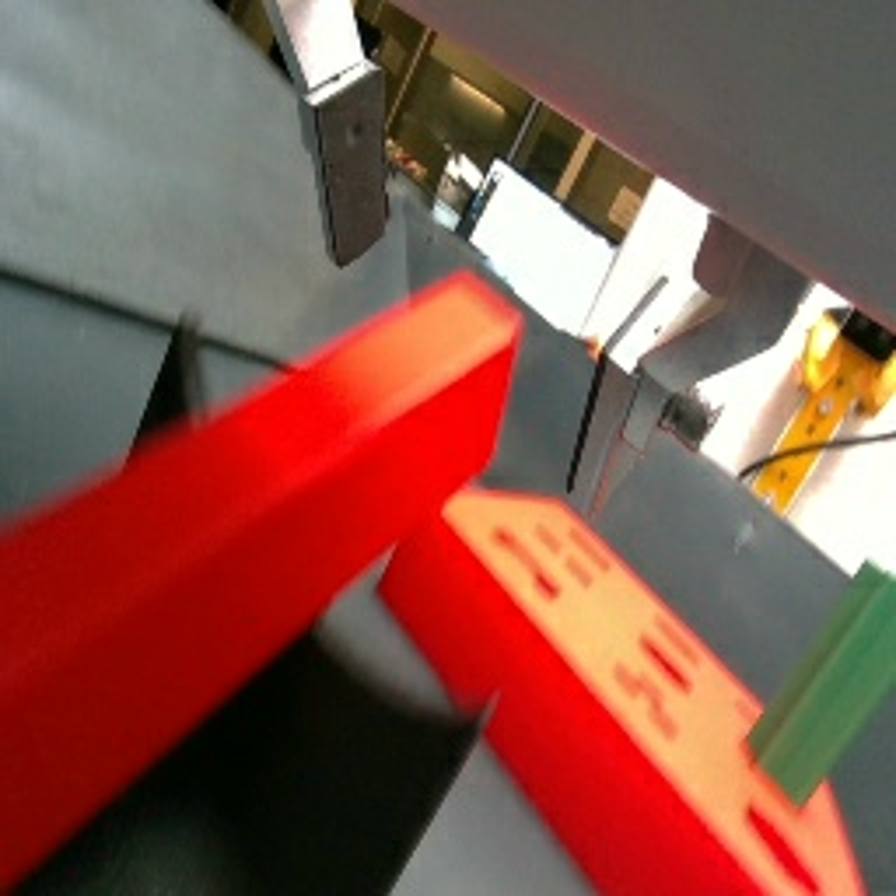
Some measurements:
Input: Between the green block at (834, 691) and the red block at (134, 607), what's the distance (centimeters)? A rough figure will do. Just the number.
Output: 31
